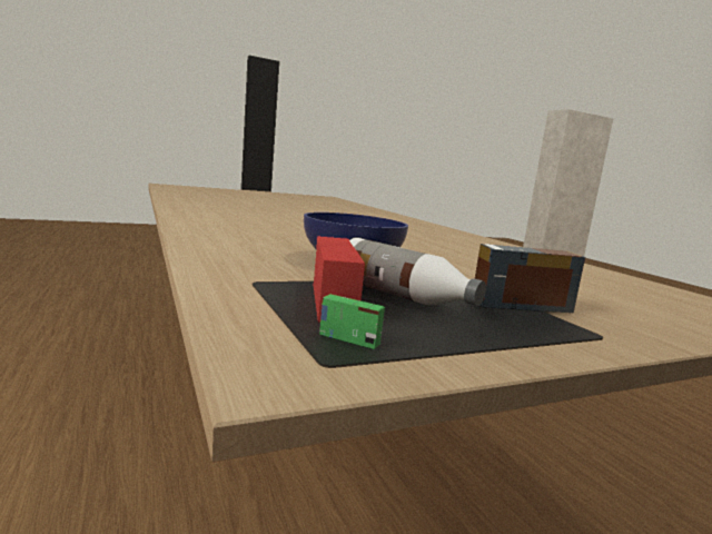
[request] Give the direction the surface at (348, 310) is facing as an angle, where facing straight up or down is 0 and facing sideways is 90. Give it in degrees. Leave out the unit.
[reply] 90
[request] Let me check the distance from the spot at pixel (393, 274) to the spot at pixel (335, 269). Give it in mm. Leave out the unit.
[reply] 130
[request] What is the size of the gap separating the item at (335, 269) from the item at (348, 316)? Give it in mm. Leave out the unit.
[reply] 22
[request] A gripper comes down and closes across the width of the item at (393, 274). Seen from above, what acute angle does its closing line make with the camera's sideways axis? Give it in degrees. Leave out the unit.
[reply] 51
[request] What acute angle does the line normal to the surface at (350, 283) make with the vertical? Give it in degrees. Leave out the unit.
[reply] 90
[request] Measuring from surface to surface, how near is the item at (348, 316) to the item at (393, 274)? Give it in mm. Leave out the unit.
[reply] 136
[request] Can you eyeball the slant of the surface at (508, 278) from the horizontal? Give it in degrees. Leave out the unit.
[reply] 90
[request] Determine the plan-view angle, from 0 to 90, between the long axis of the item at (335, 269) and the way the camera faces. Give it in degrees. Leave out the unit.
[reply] 8
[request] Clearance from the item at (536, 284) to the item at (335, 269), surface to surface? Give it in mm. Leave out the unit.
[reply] 175
